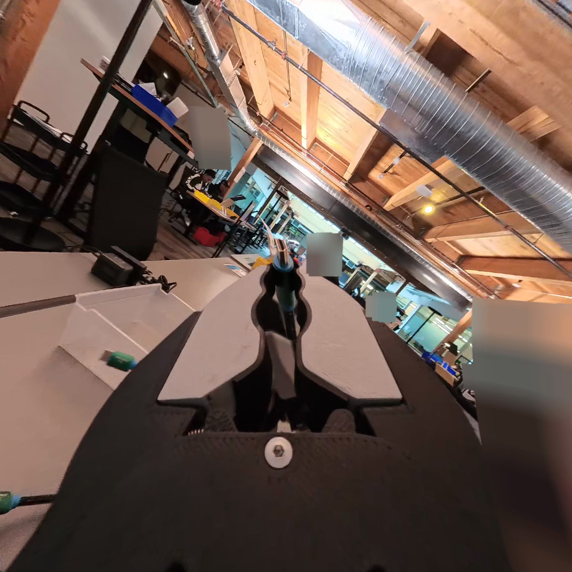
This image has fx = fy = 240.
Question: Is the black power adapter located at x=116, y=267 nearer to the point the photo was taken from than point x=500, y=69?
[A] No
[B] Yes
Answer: [B]

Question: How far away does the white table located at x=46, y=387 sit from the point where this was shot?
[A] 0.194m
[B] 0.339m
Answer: [B]

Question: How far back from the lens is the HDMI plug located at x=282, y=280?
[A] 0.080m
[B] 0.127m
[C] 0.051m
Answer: [B]

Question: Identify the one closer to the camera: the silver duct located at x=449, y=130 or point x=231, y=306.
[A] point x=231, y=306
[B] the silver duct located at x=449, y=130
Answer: [A]

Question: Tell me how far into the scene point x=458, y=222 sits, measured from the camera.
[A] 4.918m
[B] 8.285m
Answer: [A]

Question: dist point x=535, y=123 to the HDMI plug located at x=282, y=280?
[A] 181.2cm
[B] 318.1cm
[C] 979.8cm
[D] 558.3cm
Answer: [B]

